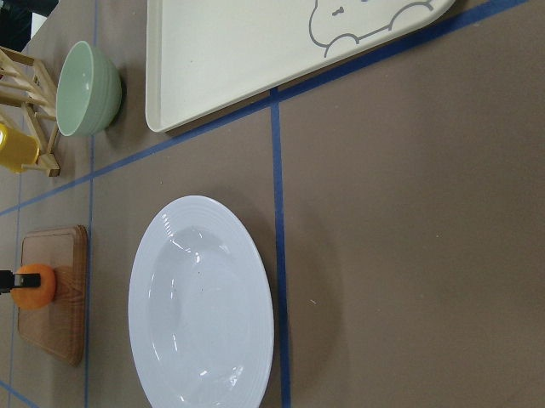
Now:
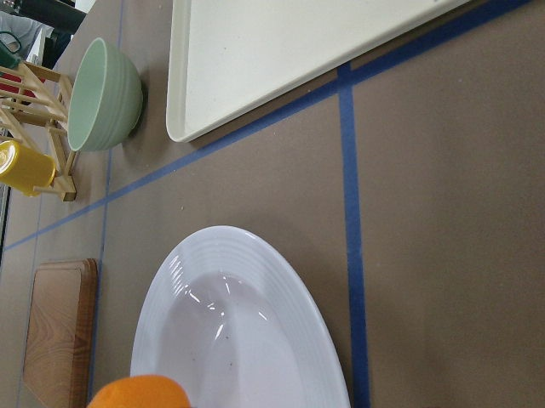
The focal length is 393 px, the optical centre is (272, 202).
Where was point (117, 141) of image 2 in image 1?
[101, 128]
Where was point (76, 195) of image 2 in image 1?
[60, 171]
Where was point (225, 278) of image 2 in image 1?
[197, 230]
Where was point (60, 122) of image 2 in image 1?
[42, 107]
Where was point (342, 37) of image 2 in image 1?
[272, 69]
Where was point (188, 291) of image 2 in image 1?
[172, 240]
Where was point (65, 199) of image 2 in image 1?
[51, 175]
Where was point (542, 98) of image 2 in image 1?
[373, 122]
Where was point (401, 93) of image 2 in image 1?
[306, 111]
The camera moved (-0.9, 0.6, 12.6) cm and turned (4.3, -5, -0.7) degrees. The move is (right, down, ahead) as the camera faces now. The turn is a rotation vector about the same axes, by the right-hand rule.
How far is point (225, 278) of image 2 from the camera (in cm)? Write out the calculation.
Match in image 1: (197, 230)
Lens distortion: small
Corrected for the turn = (197, 230) rotated by (-4.3, 5, 0.7) degrees = (231, 259)
Disparity in y = 259 − 278 = -19 px
Pixels from centre = 259 − 202 = 57 px
Depth = (focal length × move down − pixels from centre × move ahead) / disparity = (393 × 0.6 − 57 × 12.6) / (-19) = (235.8 − 718.2) / (-19) = -482.4 / (-19) = 25.4 cm
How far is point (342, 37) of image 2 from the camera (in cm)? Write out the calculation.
Match in image 1: (272, 69)
Lens distortion: small
Corrected for the turn = (272, 69) rotated by (-4.3, 5, 0.7) degrees = (307, 101)
Disparity in y = 101 − 37 = 64 px
Pixels from centre = 101 − 202 = -101 px
Depth = (focal length × move down − pixels from centre × move ahead) / disparity = (393 × 0.6 − (-101) × 12.6) / 64 = (235.8 − (-1272.6)) / 64 = 1508.4 / 64 = 23.6 cm
